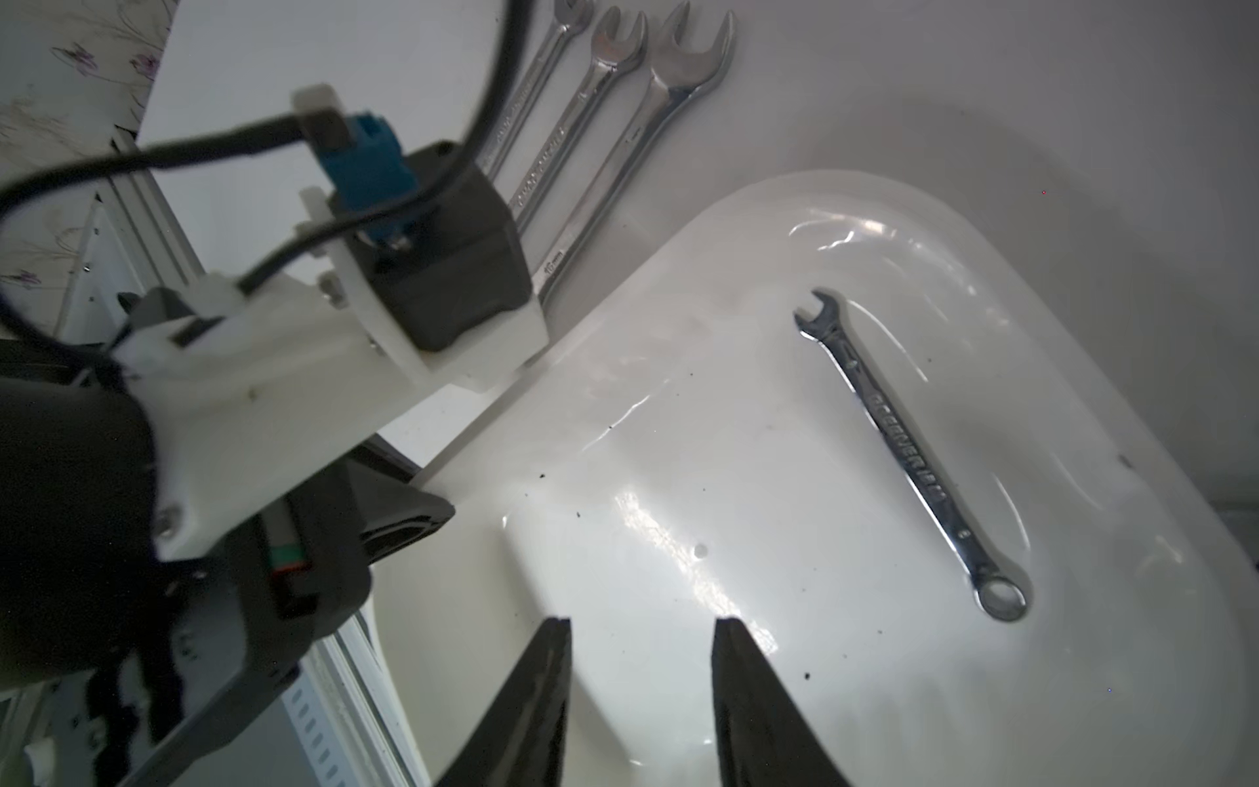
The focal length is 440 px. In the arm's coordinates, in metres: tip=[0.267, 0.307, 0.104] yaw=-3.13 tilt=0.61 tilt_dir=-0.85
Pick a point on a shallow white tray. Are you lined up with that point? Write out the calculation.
Shallow white tray: pixel (682, 477)
Going straight down, the gripper lands at: (724, 521)
Error right in the picture: about -0.018 m
Error up in the picture: about 0.015 m
Picture right, in the arm's axes = (cos(yaw), sin(yaw)) = (cos(-3.13), sin(-3.13)) = (-1.000, -0.012)
Picture up, in the arm's axes = (-sin(yaw), cos(yaw)) = (0.012, -1.000)
Move = error right * picture right + error up * picture up = -0.018 * (-1.000, -0.012) + 0.015 * (0.012, -1.000) = (0.018, -0.015) m
Target = tip + move = (0.267, 0.307) + (0.018, -0.015) = (0.285, 0.292) m
Length of the move = sqrt(0.018^2 + (-0.015)^2) = 0.023 m
Lined up (within 0.02 m)? 0.023 >= 0.02, so no
